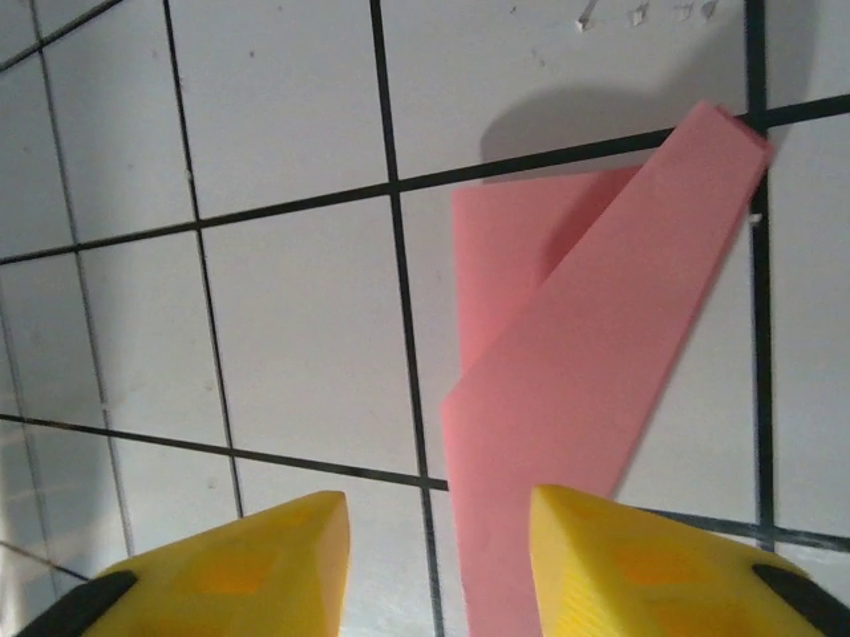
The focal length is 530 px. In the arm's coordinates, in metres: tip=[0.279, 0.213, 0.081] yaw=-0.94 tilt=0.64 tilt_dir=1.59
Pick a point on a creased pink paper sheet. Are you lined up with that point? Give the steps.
Creased pink paper sheet: at (589, 271)
Spot straight below the gripper: (557, 418)
Offset right in the image ≈ 0.008 m
Offset up in the image ≈ 0.042 m
Image right, in the arm's axes = (cos(yaw), sin(yaw)) = (cos(-0.94), sin(-0.94)) = (0.590, -0.808)
Image up, in the arm's axes = (-sin(yaw), cos(yaw)) = (0.808, 0.590)
Move = offset right · image right + offset up · image up = 0.008 · (0.590, -0.808) + 0.042 · (0.808, 0.590) = (0.039, 0.018) m
New position = tip + move = (0.279, 0.213) + (0.039, 0.018) = (0.318, 0.231) m
Length of the move = √(0.039² + 0.018²) = 0.043 m
Lined up (within 0.02 m)? 0.043 ≥ 0.02, so no
